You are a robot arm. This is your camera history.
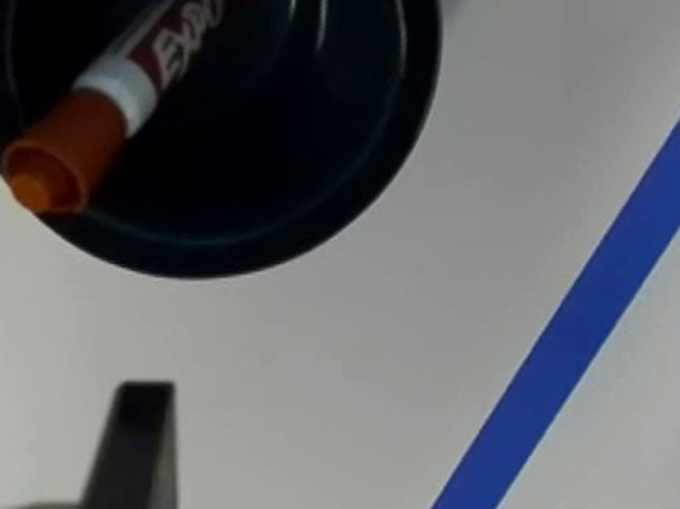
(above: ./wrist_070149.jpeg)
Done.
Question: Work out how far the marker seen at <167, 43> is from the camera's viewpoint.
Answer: 0.276 metres

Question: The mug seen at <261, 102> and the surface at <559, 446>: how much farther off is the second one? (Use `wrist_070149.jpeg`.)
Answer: 0.100 metres

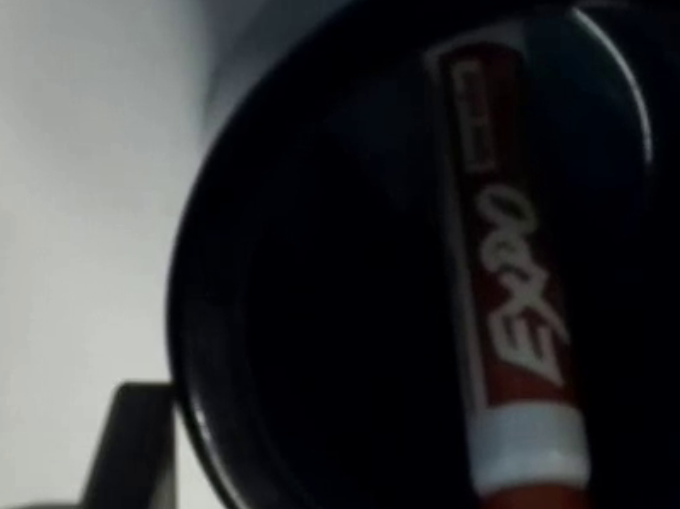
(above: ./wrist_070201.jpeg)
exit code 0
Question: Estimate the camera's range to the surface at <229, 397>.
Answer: 0.168 metres

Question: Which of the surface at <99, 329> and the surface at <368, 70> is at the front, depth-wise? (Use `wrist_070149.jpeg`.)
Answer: the surface at <368, 70>

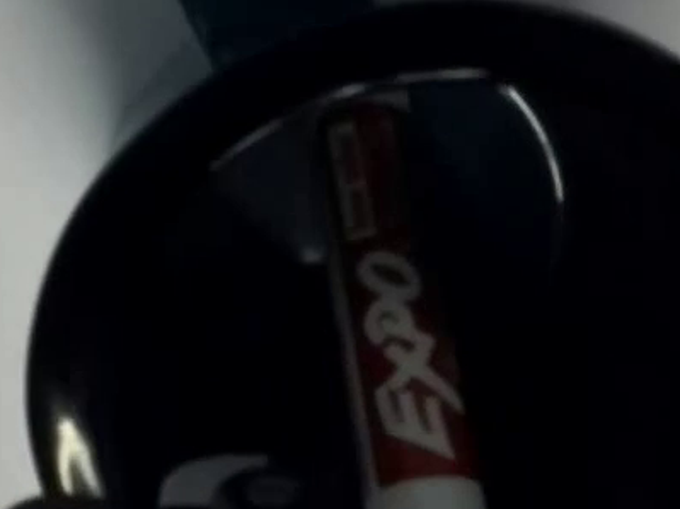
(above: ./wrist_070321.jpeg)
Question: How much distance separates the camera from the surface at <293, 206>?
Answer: 0.235 metres

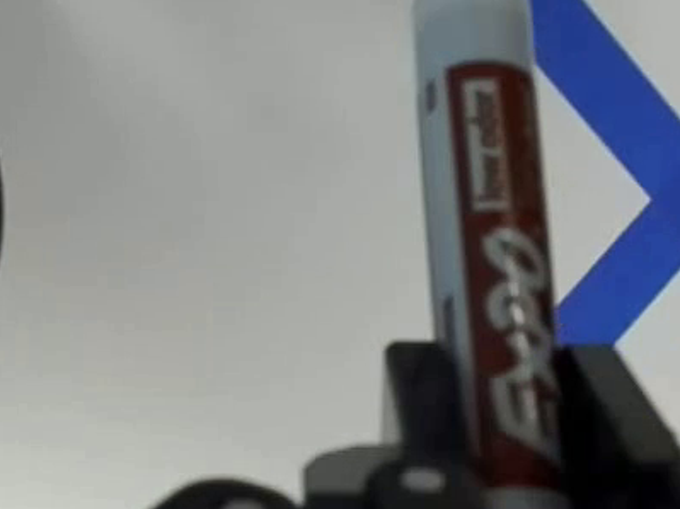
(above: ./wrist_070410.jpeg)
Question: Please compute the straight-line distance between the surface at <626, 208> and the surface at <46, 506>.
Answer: 0.189 metres

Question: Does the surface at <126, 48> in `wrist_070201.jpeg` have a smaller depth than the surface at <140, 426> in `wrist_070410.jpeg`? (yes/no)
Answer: yes

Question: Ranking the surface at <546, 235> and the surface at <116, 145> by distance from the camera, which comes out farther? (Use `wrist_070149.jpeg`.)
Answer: the surface at <546, 235>

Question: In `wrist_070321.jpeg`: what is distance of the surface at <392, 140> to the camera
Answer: 0.201 metres

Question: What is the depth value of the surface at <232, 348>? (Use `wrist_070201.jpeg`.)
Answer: 0.167 metres

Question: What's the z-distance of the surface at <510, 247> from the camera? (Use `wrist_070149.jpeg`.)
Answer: 0.405 metres

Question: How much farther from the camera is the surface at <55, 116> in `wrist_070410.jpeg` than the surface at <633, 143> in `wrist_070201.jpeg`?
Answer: 0.073 metres

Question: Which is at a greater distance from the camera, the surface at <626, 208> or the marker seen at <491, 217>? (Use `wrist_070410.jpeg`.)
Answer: the surface at <626, 208>

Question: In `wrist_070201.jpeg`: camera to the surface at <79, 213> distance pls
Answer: 0.245 metres

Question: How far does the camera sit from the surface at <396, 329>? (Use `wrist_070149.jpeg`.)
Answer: 0.405 metres

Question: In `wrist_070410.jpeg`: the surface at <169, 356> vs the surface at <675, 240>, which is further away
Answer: the surface at <675, 240>

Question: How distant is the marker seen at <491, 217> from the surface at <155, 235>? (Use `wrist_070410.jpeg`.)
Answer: 0.168 metres

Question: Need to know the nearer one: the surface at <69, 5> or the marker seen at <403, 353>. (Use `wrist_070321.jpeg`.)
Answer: the marker seen at <403, 353>

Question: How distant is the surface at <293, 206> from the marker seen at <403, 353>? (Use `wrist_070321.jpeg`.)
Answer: 0.061 metres

